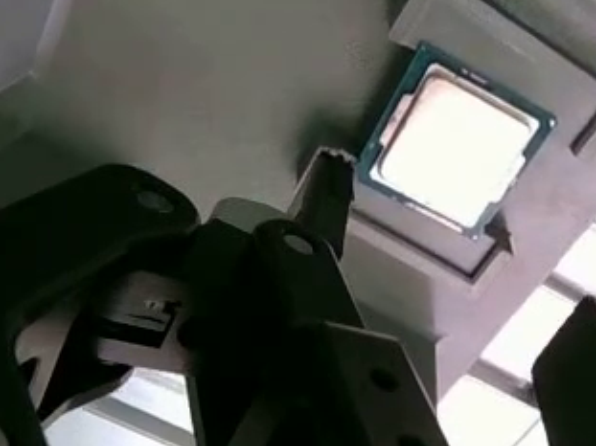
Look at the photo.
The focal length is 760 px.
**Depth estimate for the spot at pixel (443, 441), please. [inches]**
3.2 inches

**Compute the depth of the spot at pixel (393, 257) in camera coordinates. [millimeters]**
214 millimeters

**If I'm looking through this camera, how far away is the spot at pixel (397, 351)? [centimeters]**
9.4 centimeters

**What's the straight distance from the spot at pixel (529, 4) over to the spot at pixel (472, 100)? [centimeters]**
2.6 centimeters

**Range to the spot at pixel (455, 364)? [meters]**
0.228 meters

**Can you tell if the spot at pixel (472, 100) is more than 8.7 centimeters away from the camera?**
yes

